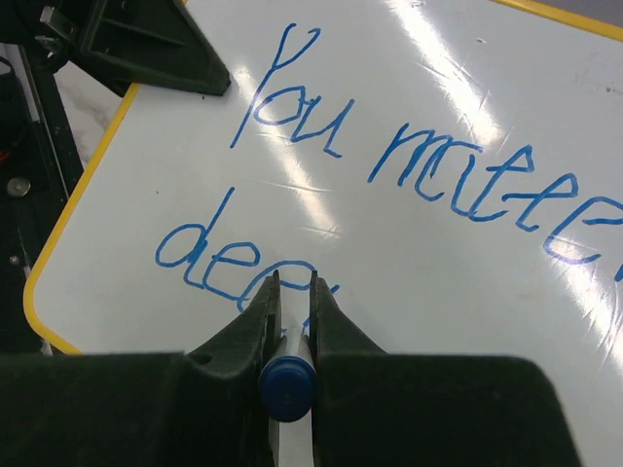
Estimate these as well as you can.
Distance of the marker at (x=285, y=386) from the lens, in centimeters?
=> Roughly 6.6 centimetres
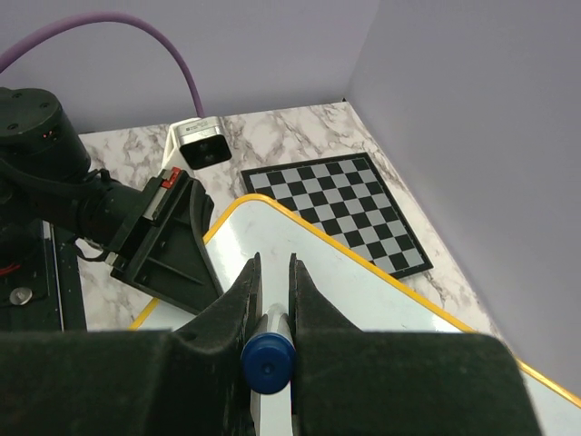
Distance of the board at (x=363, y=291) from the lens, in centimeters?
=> Roughly 28.9 centimetres
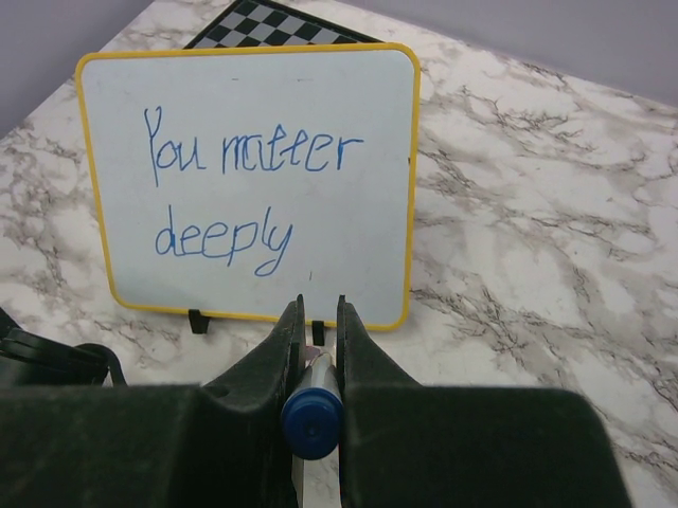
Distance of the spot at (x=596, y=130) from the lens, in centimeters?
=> Roughly 53.4 centimetres
